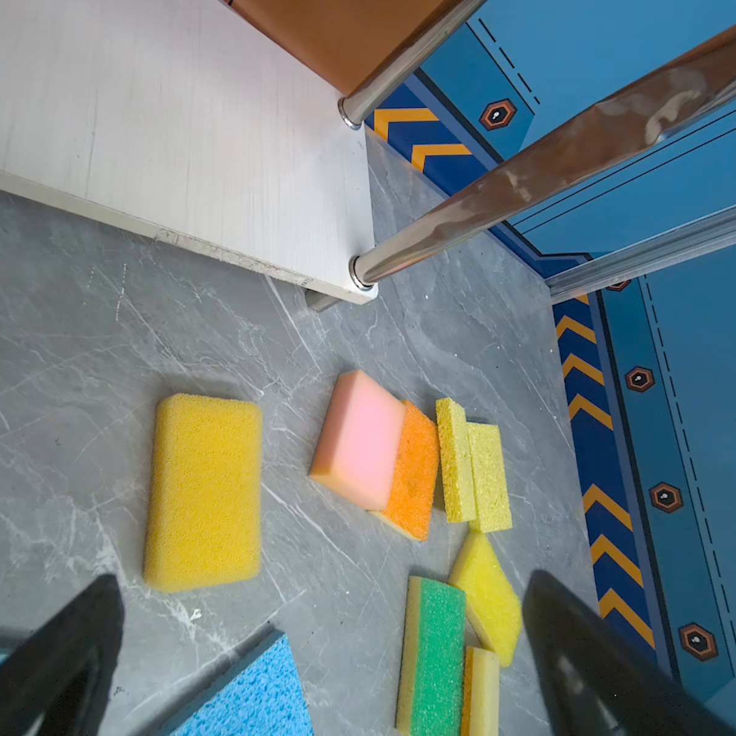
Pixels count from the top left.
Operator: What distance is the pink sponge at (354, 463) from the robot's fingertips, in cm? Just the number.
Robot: 26.0
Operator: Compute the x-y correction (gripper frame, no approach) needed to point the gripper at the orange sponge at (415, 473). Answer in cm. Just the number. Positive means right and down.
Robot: 9.6, 19.4
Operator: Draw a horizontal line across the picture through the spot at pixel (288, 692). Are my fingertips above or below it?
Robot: above
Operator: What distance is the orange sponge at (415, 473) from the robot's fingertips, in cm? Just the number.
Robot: 33.9
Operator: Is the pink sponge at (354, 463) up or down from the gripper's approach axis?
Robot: down
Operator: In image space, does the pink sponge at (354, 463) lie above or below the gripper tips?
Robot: above
